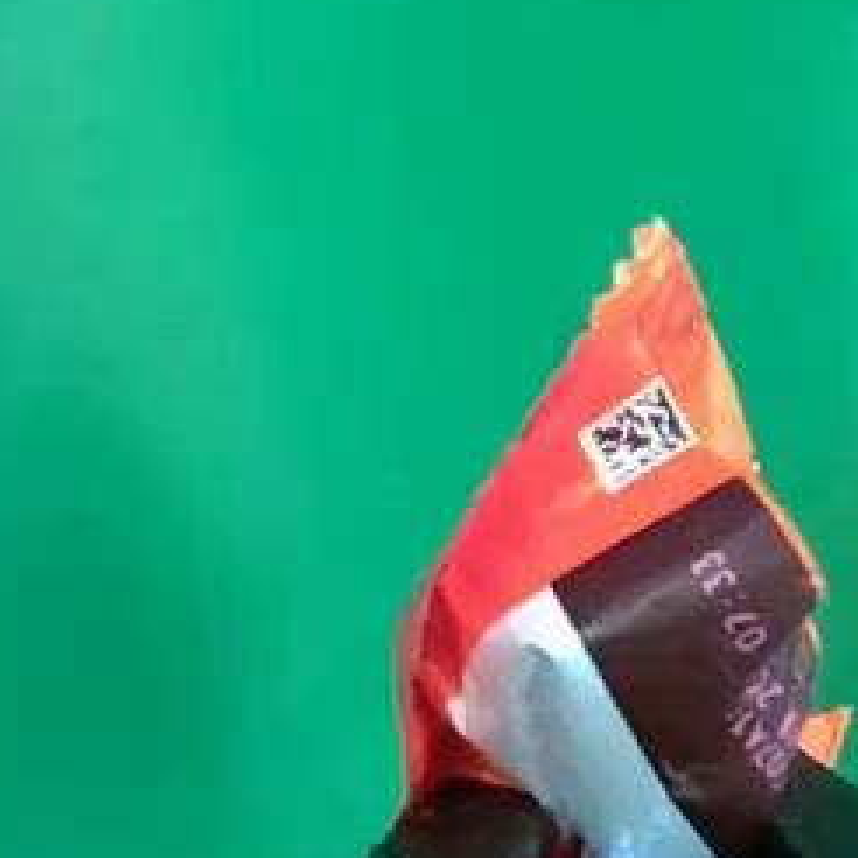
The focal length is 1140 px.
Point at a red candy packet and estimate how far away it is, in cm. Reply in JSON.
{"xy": [611, 632], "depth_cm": 7.7}
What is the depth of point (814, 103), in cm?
23.6
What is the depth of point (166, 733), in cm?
17.3
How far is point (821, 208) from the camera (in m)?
0.239
